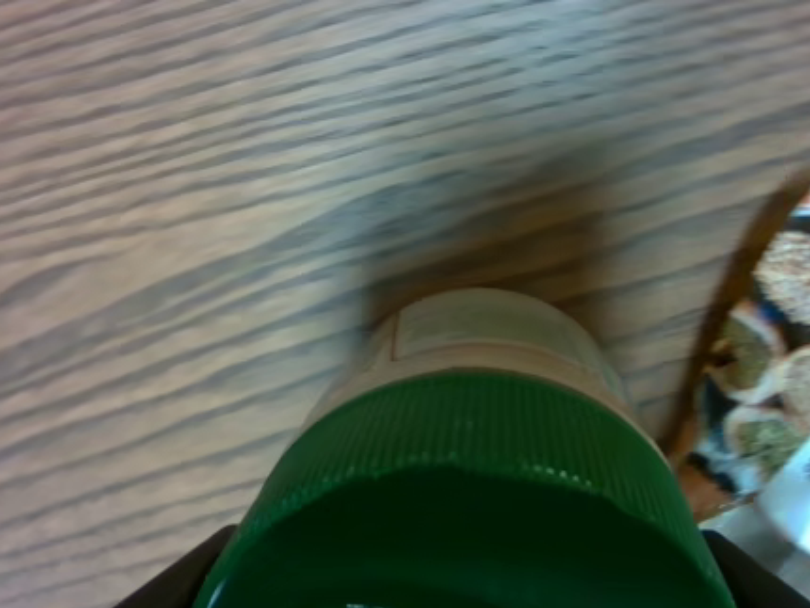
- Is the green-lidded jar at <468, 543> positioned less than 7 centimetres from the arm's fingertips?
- Yes.
